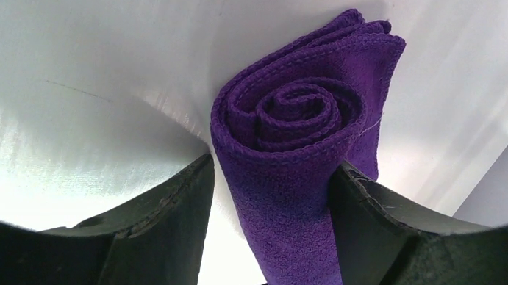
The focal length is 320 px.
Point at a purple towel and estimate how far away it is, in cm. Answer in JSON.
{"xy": [296, 110], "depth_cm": 12.9}
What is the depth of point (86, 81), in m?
0.100
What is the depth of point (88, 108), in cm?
10.5
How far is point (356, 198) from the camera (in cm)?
9.3
